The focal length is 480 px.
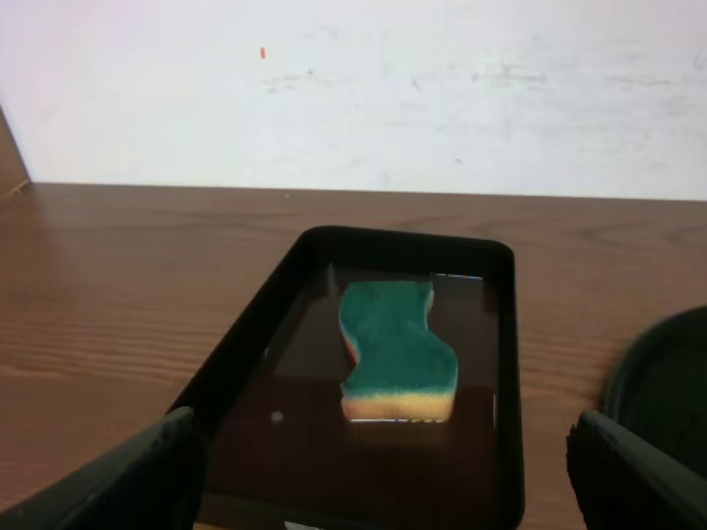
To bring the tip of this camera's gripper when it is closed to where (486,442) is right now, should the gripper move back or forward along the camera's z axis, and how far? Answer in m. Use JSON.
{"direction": "forward", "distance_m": 0.186}

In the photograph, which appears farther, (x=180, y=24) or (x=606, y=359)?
(x=180, y=24)

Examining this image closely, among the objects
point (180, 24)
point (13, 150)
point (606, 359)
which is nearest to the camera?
point (606, 359)

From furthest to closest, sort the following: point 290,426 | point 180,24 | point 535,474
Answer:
point 180,24, point 290,426, point 535,474

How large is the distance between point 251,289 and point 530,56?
38.0 cm

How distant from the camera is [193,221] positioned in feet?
1.860

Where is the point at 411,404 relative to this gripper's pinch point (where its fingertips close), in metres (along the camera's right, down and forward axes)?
(0.029, 0.049, 0.188)

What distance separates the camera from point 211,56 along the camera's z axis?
0.561 m

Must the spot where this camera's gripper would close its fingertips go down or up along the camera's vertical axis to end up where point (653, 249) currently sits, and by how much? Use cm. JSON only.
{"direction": "up", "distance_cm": 5.0}

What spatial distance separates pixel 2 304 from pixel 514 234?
1.609ft

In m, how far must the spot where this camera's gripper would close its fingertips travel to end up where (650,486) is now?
0.047

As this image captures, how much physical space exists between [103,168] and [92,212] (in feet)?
0.311

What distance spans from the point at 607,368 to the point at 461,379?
0.108 meters

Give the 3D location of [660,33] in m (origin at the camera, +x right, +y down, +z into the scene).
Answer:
(0.318, -0.241, 0.470)

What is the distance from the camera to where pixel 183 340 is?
1.256ft

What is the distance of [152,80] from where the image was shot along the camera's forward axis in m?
0.589

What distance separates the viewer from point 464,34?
49.9 centimetres

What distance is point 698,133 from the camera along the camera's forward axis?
0.516 meters

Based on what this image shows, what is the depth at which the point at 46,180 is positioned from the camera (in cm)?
69.2

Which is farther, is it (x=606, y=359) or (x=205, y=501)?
(x=606, y=359)

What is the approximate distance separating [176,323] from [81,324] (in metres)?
0.078

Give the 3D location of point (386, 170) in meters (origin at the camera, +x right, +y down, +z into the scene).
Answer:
(0.042, -0.118, 0.596)

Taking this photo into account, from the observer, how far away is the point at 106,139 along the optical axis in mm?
641

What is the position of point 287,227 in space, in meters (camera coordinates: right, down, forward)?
(-0.072, -0.042, 0.541)

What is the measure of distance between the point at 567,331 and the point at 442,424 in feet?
0.465

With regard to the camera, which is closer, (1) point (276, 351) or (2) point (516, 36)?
(1) point (276, 351)

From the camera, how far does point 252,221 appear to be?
56.0cm
